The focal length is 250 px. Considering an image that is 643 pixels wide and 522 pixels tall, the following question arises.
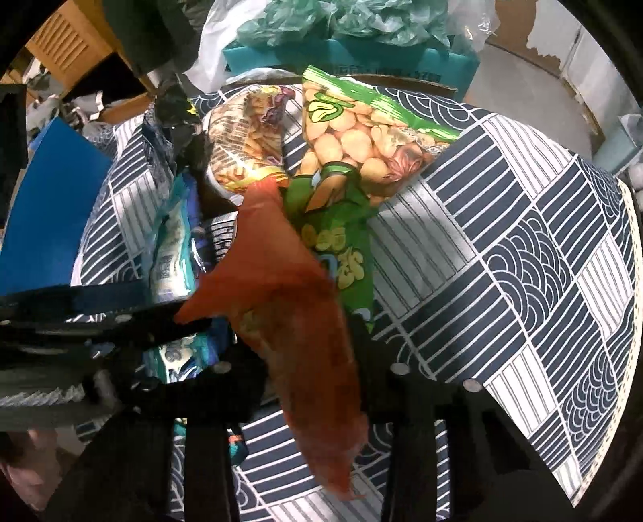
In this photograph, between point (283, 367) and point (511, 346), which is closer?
point (283, 367)

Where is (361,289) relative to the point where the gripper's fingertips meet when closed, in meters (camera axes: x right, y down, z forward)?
(0.026, -0.021, 0.000)

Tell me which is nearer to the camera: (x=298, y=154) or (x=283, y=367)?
(x=283, y=367)

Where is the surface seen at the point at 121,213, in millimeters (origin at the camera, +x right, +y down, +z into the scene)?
(-177, -43, 179)

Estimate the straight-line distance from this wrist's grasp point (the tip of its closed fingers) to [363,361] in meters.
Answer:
0.052

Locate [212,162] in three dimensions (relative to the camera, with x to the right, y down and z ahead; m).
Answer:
(-0.055, -0.055, 0.124)

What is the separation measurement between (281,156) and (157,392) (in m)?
0.155

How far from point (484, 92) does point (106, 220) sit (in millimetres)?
1089

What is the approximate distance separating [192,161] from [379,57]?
10.61 inches

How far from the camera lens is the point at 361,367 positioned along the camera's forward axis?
3.09 inches

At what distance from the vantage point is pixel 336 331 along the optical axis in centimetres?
7.8

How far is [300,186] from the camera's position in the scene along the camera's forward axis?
11.0 centimetres

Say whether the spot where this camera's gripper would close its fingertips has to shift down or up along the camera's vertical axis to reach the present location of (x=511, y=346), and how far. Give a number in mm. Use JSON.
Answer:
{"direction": "down", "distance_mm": 22}

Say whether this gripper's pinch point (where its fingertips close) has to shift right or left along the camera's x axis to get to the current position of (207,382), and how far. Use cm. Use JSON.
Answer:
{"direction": "left", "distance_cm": 3.5}

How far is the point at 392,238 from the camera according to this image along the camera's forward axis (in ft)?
0.495

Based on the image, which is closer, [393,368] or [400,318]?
[393,368]

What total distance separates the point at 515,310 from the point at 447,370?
6.4cm

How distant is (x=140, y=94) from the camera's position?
1.755 ft

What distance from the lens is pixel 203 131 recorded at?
11.8 centimetres

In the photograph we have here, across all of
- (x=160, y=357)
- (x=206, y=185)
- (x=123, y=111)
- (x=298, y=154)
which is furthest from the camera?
(x=123, y=111)

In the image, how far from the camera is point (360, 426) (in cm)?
7.3

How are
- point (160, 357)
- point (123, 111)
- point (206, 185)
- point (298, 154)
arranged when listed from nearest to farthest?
point (160, 357), point (206, 185), point (298, 154), point (123, 111)

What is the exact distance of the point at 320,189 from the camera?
0.313ft

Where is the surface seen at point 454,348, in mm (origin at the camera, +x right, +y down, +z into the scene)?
(90, 56, 130)

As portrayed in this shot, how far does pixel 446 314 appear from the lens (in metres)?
0.136

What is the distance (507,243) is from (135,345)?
219 millimetres
